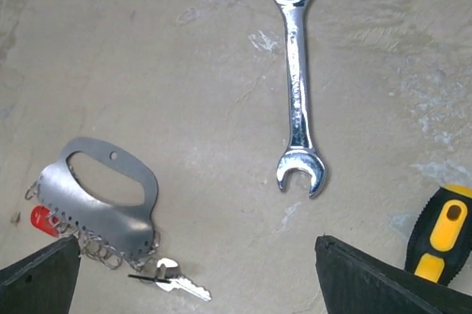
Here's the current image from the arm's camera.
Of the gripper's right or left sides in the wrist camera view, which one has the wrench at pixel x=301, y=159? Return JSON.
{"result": "right"}

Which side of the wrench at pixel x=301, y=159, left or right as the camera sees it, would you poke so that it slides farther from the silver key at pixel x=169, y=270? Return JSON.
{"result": "left"}

